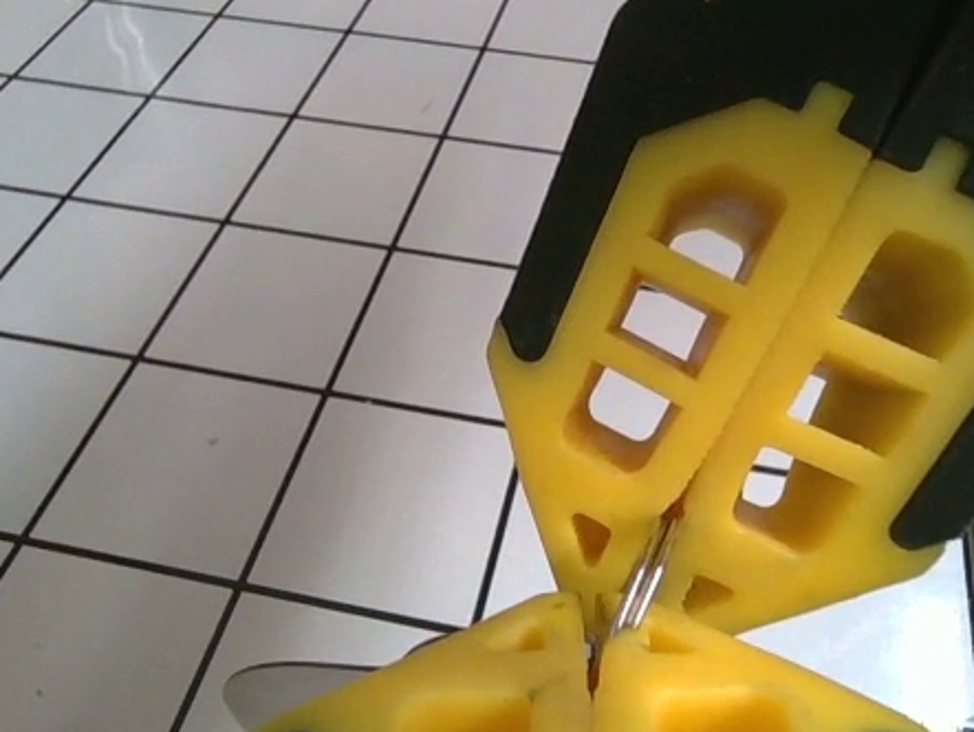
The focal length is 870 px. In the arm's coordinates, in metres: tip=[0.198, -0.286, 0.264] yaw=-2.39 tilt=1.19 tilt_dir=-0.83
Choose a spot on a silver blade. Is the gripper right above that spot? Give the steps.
Silver blade: pixel (258, 693)
Where the gripper would land: below the image
Offset right in the image ~ -0.119 m
Offset up in the image ~ 0.078 m
Image right, in the arm's axes = (cos(yaw), sin(yaw)) = (cos(-2.39), sin(-2.39)) = (-0.731, -0.683)
Image up, in the arm's axes = (-sin(yaw), cos(yaw)) = (0.683, -0.731)
Move = offset right * image right + offset up * image up = -0.119 * (-0.731, -0.683) + 0.078 * (0.683, -0.731) = (0.140, 0.024) m
Goal = tip + move = (0.198, -0.286) + (0.140, 0.024) = (0.338, -0.262) m
Length of the move = sqrt(0.140**2 + 0.024**2) = 0.142 m
Lined up (within 0.02 m)? 0.142 >= 0.02, so no
